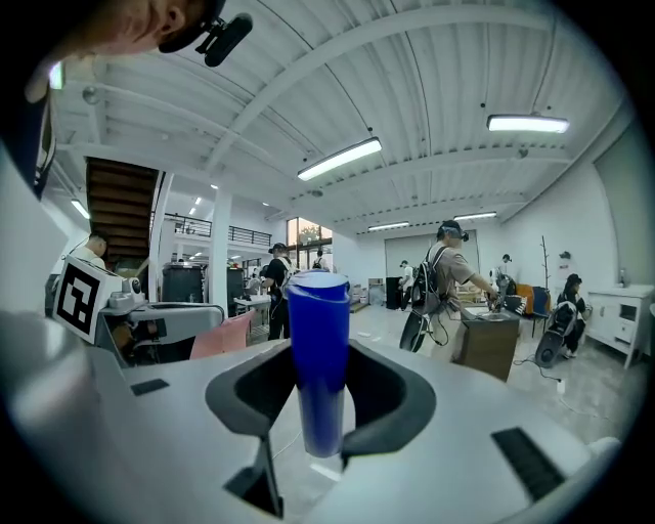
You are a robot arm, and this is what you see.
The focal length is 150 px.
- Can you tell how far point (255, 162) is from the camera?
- 202.5 centimeters.
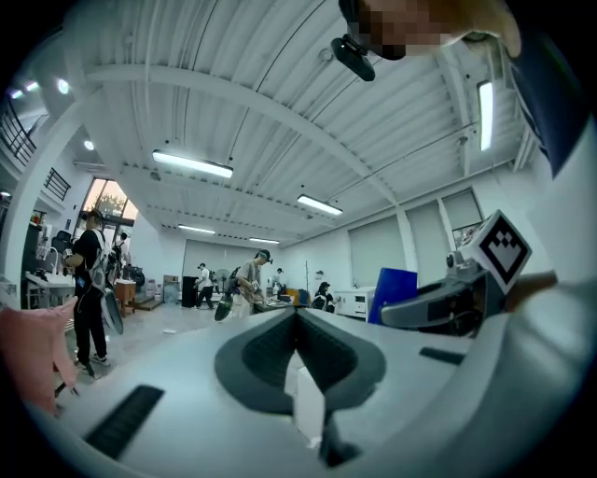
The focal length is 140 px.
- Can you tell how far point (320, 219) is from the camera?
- 401.4 centimeters.
